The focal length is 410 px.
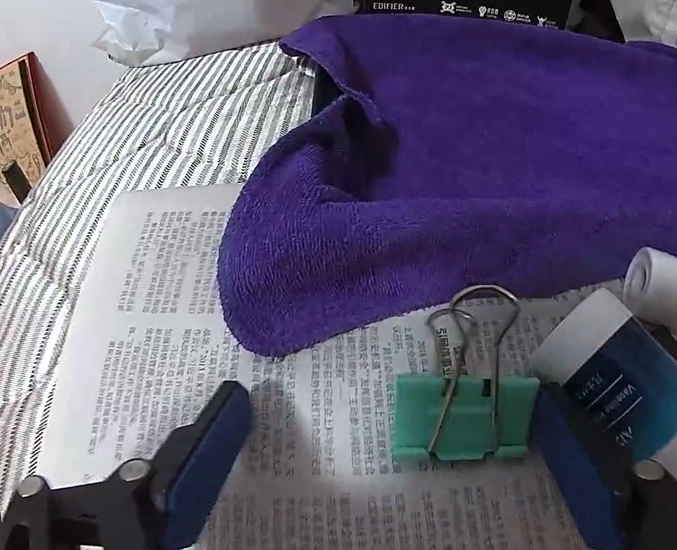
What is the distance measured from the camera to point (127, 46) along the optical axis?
0.935 feet

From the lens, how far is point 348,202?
0.401 ft

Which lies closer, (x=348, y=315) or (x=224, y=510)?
(x=224, y=510)

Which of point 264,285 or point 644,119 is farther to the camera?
point 644,119

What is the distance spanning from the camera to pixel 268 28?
29.0 cm

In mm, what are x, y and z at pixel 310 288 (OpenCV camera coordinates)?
(-9, 4, 126)

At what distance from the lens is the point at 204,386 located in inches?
5.00

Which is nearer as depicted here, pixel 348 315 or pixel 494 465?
pixel 494 465

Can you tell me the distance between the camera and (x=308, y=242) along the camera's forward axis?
118 millimetres

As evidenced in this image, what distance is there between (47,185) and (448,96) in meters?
0.27

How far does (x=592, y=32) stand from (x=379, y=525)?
48.9 cm

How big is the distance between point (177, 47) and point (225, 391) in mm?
308

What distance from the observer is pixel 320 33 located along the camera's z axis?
22.0 cm

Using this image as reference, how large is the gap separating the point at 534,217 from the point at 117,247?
0.559ft

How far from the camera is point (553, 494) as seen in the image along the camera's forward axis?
0.313ft

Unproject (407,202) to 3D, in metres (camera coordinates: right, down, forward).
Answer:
(0.021, -0.022, 0.122)

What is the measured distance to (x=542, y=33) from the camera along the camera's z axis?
0.778 feet
